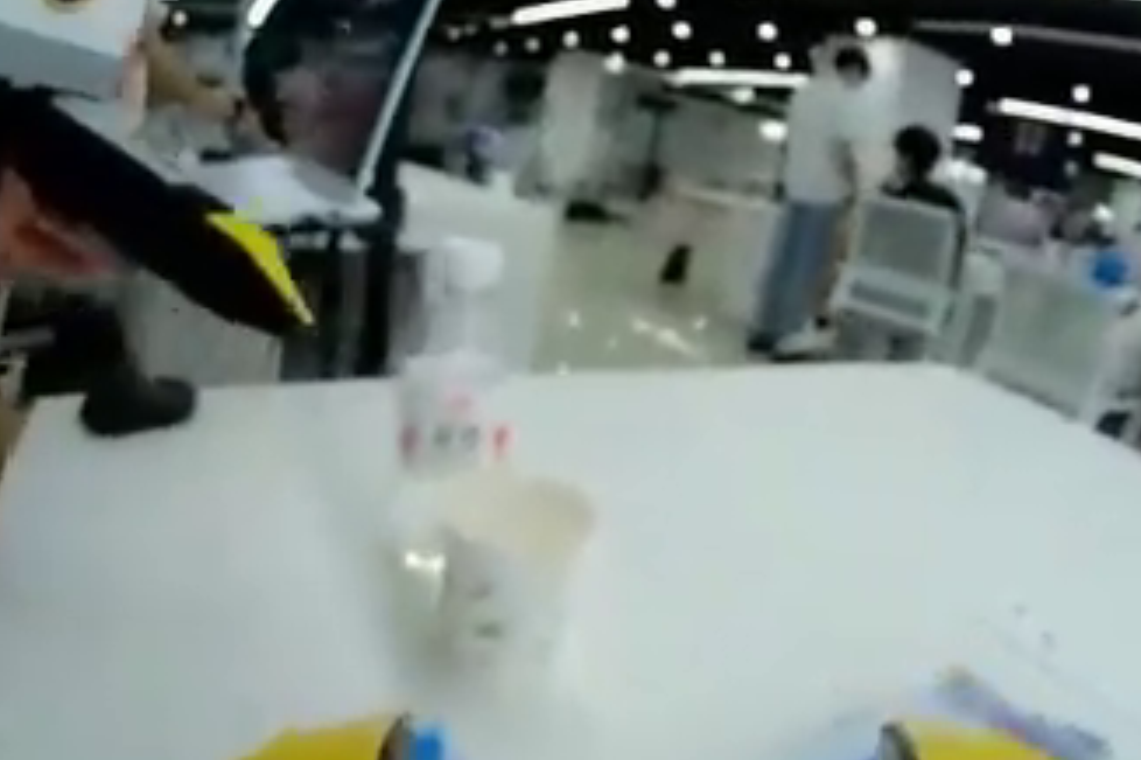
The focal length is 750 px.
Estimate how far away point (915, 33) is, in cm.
513.4
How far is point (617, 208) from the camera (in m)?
5.455
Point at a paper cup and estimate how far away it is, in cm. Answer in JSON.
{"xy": [512, 534], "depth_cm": 29.9}
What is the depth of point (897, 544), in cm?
51.3
